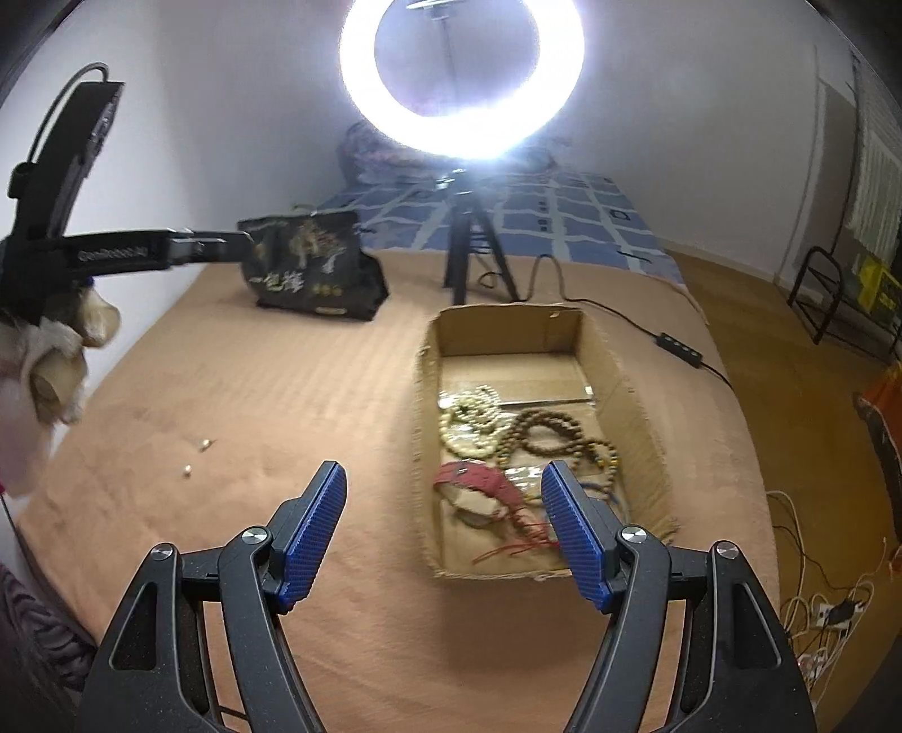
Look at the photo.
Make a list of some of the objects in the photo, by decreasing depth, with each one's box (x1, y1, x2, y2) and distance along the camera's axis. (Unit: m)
- black bag: [237, 210, 389, 320], 0.434 m
- cardboard box: [414, 303, 677, 579], 0.381 m
- black tripod: [440, 170, 521, 305], 0.374 m
- black inline cable controller: [655, 332, 703, 369], 0.372 m
- white bead necklace: [439, 385, 505, 460], 0.327 m
- brown bead bracelet: [496, 408, 619, 479], 0.287 m
- red bracelet: [434, 461, 525, 511], 0.215 m

